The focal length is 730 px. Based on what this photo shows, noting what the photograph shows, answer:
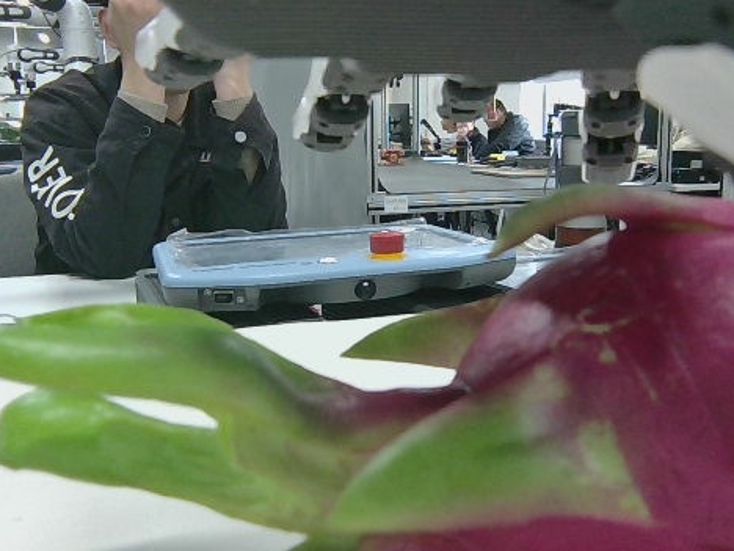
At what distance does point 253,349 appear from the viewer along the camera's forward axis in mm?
137

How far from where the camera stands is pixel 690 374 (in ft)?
0.32

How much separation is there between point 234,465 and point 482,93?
0.388ft

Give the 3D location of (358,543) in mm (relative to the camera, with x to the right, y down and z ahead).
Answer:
(-1, 45, 123)

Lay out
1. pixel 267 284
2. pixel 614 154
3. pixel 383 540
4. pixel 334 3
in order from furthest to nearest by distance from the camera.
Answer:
pixel 267 284 → pixel 614 154 → pixel 383 540 → pixel 334 3

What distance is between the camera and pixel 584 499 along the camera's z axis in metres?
0.10

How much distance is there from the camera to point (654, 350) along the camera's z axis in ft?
0.33

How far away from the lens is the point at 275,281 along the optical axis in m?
0.57

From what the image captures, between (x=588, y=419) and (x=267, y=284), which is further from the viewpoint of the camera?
(x=267, y=284)

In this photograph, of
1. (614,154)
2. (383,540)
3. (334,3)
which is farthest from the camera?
(614,154)

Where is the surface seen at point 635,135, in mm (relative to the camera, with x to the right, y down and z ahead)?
(79, -41, 210)

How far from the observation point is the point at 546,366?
10.9cm

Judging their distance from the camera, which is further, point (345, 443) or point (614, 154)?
point (614, 154)

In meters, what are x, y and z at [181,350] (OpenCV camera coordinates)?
(-0.032, 0.013, 0.128)

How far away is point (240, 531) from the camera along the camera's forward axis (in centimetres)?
23.5

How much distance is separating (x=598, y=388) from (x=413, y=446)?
0.03 metres

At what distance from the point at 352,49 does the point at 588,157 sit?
0.15 meters

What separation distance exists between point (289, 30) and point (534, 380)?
0.06 metres

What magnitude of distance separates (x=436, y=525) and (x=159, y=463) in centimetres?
6.0

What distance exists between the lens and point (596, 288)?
112mm

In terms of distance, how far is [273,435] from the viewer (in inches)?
5.14

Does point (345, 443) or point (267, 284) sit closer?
point (345, 443)

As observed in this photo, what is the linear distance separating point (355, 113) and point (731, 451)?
0.14m
